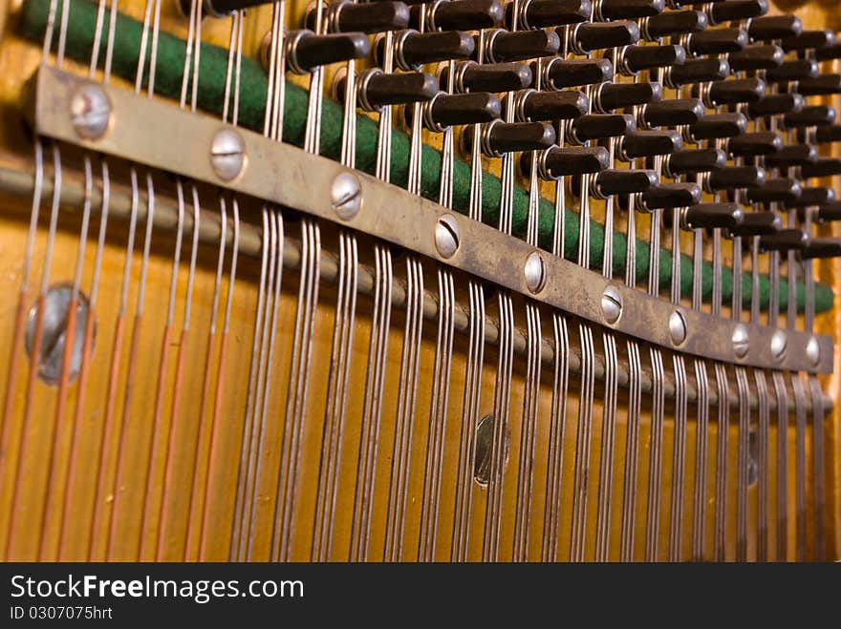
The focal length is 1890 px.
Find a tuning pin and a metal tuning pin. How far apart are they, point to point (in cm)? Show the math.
Tuning pin: pixel (487, 76), depth ≈ 55.7 cm
Metal tuning pin: pixel (390, 88), depth ≈ 52.8 cm
Difference across the image ≈ 2.9 cm
Depth difference = 55.7 - 52.8 = 2.9 cm
Straight-line distance = √(difference across the image² + depth difference²) = √(2.9² + 2.9²) = 4.1 cm
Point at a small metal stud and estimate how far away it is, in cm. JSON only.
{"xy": [90, 112], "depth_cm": 45.2}
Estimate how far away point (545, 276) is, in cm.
58.1
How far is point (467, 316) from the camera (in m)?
0.558
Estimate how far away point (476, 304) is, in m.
0.559
